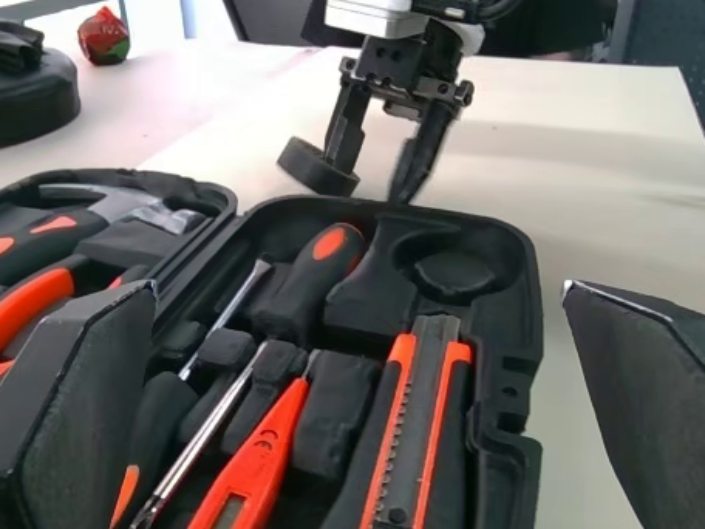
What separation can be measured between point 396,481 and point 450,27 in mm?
233

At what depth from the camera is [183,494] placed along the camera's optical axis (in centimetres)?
18.0

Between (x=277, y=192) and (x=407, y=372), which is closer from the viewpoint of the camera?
(x=407, y=372)

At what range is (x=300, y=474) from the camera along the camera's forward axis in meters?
0.185

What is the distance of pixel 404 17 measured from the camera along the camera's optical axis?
29.6 cm

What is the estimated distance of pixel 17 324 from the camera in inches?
9.36

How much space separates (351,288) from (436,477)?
0.319 feet

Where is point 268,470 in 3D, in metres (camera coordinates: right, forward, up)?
(-0.025, 0.178, -0.061)

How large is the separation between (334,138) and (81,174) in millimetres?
153

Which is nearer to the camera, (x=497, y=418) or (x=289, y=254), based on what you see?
(x=497, y=418)

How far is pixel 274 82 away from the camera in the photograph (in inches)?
25.18

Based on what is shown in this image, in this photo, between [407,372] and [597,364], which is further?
[407,372]

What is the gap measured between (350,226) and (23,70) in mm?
377

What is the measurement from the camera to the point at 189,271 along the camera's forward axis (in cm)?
25.9

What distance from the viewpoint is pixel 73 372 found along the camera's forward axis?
0.067 metres

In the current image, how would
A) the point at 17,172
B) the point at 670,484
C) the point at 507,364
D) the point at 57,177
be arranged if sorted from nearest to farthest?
the point at 670,484, the point at 507,364, the point at 57,177, the point at 17,172

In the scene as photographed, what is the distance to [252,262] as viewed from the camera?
0.289m

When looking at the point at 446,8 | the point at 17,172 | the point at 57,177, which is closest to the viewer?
the point at 446,8

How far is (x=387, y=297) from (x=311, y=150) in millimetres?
153

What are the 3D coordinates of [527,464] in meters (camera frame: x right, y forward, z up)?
(0.049, 0.172, -0.056)

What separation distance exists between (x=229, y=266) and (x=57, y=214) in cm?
10.7

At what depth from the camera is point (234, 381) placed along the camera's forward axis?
21.6cm

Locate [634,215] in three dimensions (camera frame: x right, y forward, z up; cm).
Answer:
(16.5, 36.8, 2.9)
